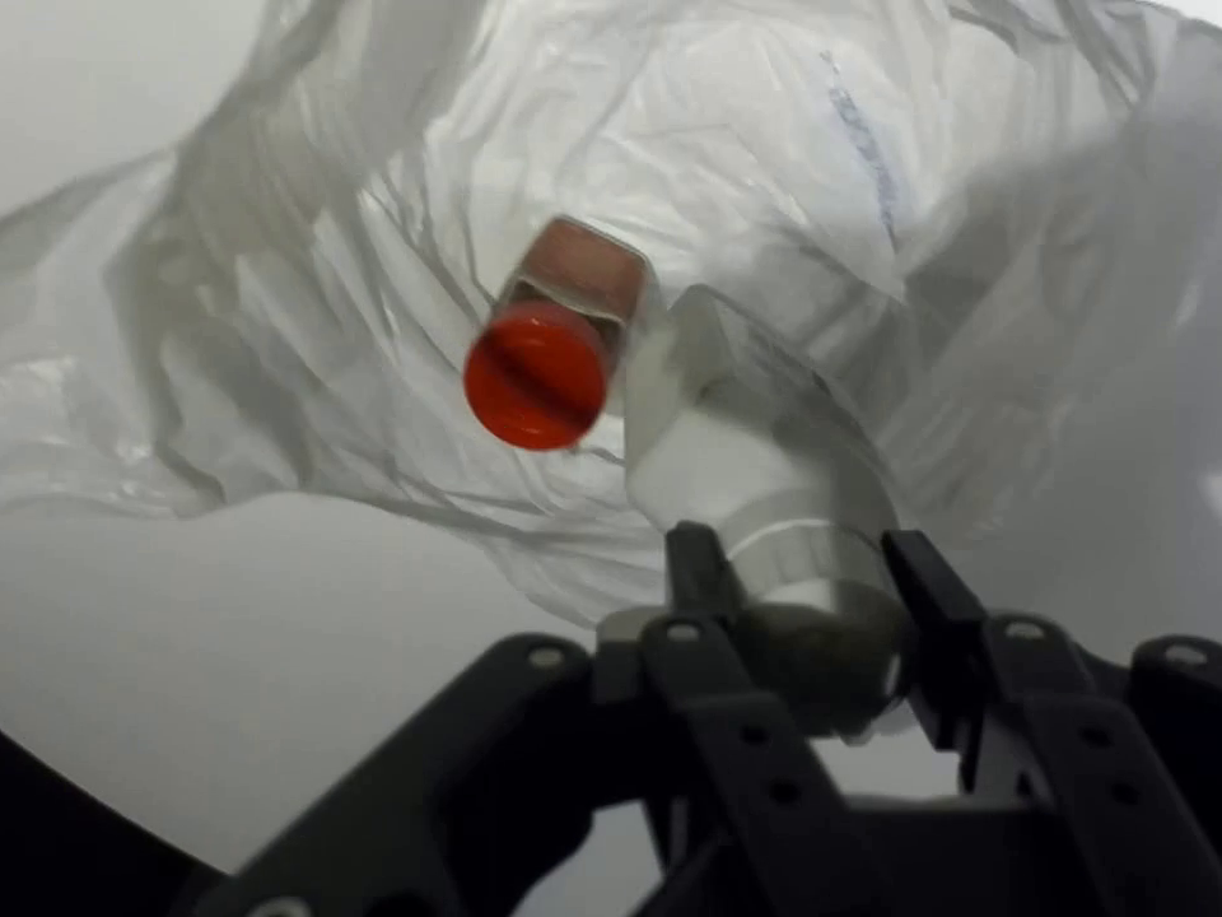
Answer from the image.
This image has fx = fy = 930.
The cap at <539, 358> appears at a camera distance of 27 cm.
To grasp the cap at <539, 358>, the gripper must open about 4 cm.
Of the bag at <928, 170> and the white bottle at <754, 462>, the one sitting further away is the bag.
